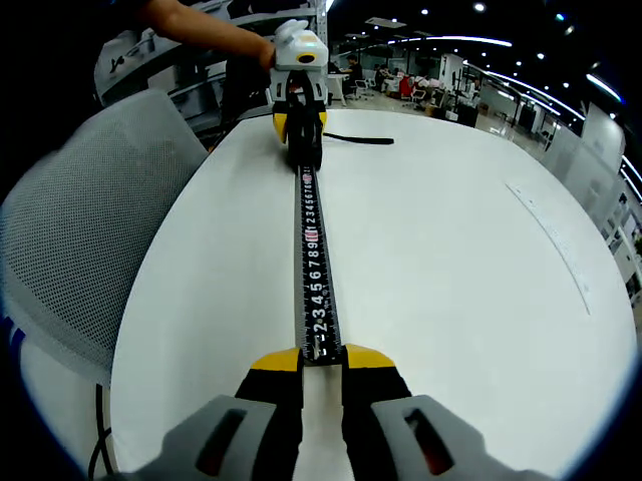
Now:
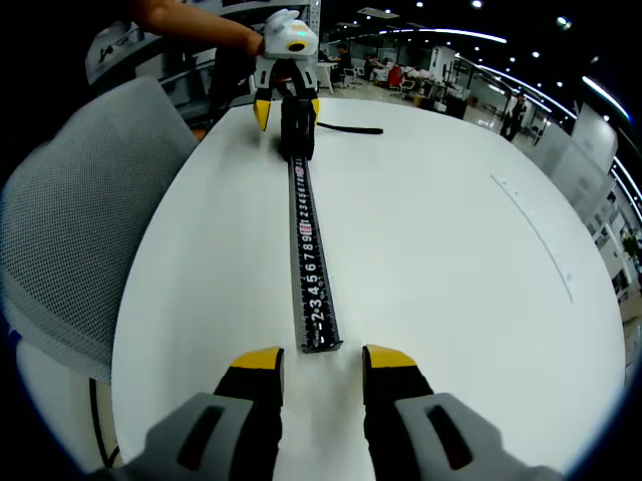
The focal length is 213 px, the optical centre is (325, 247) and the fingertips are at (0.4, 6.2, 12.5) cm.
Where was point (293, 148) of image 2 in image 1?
[300, 158]
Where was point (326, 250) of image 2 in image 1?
[332, 258]
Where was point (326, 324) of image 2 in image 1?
[329, 335]
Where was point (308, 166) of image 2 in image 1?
[316, 176]
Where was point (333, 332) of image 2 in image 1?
[336, 344]
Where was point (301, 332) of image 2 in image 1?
[302, 343]
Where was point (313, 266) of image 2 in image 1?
[318, 273]
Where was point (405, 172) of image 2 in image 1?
[416, 182]
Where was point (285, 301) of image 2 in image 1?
[288, 310]
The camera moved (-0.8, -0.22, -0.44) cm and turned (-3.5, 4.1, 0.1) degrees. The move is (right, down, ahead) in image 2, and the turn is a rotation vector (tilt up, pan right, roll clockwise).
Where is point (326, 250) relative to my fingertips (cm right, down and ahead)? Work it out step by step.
Same point in image 1: (332, 258)
Lens distortion: small
Corrected for the turn = (332, 258) rotated by (3.5, -4.1, -0.1) degrees = (317, 245)
Disparity in x = 317 − 326 = -9 px, too small to triangulate
Depth ≈ 18.6 cm
Right of the camera = (x − centre x) × depth / focal length = (326 − 325) × 18.6 / 213 = 0.1 cm
Down from the camera = (y − centre y) × depth / focal length = (250 − 247) × 18.6 / 213 = 0.3 cm
Offset = (right, down, depth) − fingertips = (0.1, 0.3, 18.6) − (0.4, 6.2, 12.5) = (-0.3, -5.9, 6.1) cm
If I closed now, would that point be between the fingertips? no
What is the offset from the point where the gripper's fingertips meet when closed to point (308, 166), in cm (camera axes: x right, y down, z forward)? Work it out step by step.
Same point in image 1: (316, 176)
Lens distortion: small
Corrected for the turn = (316, 176) rotated by (3.5, -4.1, -0.1) degrees = (300, 161)
Disparity in x = 300 − 308 = -8 px, too small to triangulate
Depth ≈ 25.6 cm
Right of the camera ≈ -2.2 cm
Down from the camera ≈ -10.3 cm
Offset = (right, down, depth) − fingertips = (-2.2, -10.3, 25.6) − (0.4, 6.2, 12.5) = (-2.6, -16.5, 13.1) cm
If I closed now, would that point be between the fingertips? no
